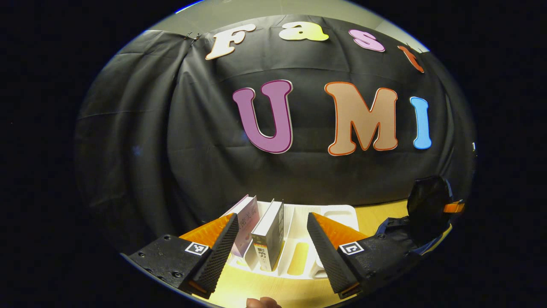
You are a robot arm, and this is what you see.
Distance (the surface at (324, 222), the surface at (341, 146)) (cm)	42
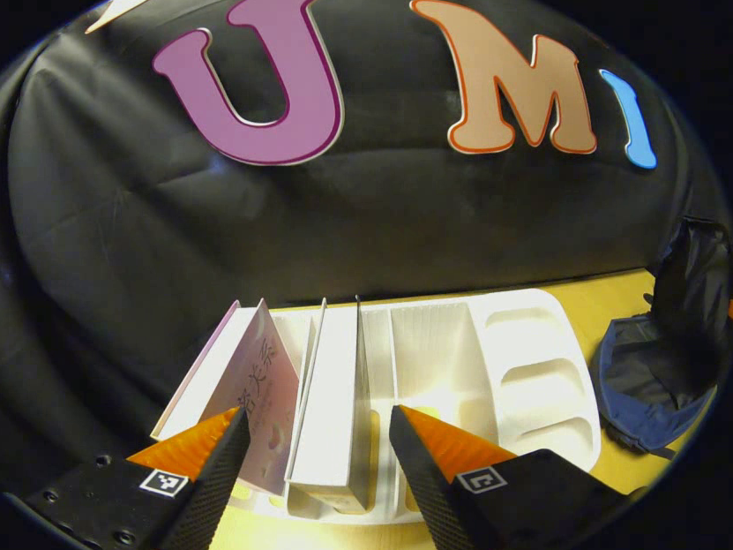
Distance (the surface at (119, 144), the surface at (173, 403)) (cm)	44
